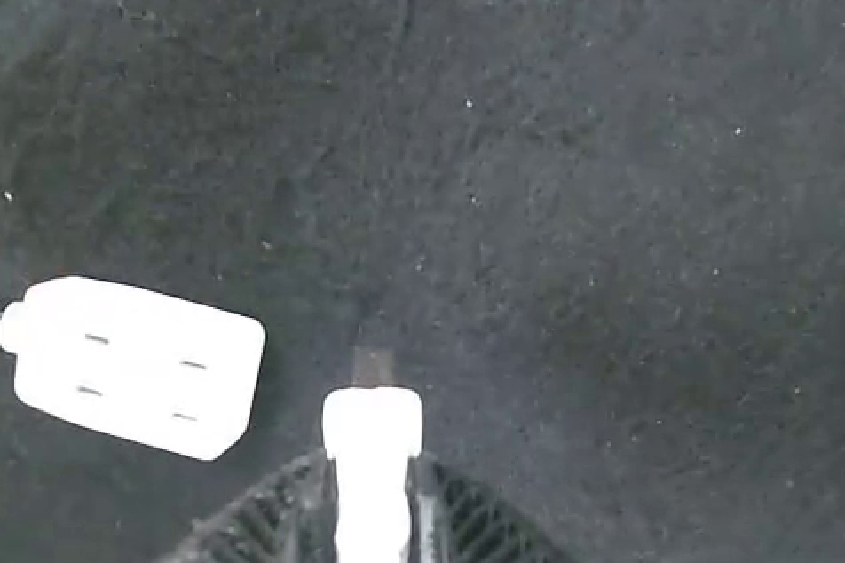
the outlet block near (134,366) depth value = 18.3 cm
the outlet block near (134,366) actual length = 6.1 cm
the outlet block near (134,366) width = 3.4 cm
